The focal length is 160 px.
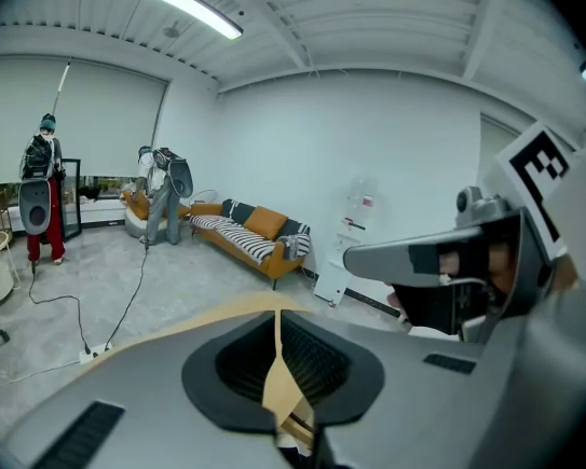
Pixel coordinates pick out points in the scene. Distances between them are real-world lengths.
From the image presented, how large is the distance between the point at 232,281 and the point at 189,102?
3.143 m

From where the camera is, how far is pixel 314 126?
185.6 cm

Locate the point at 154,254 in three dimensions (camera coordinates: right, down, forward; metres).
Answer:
(-1.624, 0.247, 1.540)

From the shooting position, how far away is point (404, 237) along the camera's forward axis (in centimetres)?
159.0

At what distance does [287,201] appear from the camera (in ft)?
7.081

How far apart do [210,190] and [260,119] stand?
5.234 feet

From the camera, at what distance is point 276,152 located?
213.7 cm

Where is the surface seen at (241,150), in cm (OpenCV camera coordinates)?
(-83.2, -139.0, 241.8)

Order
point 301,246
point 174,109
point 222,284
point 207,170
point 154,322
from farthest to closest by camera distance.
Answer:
1. point 207,170
2. point 174,109
3. point 301,246
4. point 222,284
5. point 154,322

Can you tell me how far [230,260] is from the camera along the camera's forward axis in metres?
1.999

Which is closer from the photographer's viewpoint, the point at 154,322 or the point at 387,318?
the point at 154,322

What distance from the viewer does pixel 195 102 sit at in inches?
85.94

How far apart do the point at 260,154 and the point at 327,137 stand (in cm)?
101.1

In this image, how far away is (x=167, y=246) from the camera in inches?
71.27

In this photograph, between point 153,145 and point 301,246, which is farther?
point 153,145

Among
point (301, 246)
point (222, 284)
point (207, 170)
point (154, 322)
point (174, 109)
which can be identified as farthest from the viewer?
point (207, 170)

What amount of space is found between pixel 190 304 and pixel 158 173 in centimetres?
159.6

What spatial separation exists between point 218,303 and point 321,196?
1596mm

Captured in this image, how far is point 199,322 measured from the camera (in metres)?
0.542

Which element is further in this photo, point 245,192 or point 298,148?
point 245,192

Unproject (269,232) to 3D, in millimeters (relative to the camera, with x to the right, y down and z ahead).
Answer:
(-293, -27, 1994)

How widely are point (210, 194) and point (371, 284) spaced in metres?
3.020

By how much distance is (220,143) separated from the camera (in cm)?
261.7
